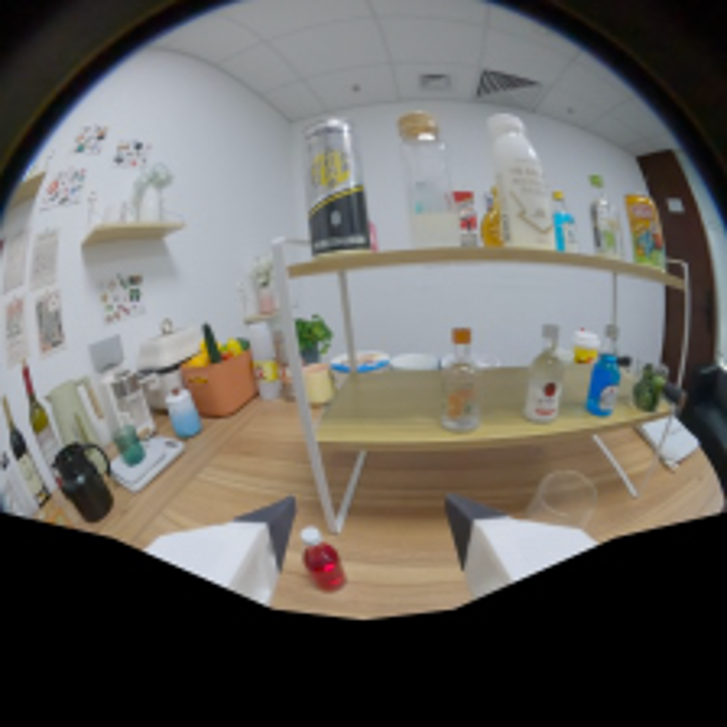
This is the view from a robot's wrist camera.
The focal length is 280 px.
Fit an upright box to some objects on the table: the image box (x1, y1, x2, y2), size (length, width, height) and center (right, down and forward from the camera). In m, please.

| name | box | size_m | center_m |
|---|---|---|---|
| red liquid bottle | [302, 526, 347, 591] | [0.038, 0.025, 0.100] | [-0.041, 0.207, 0.231] |

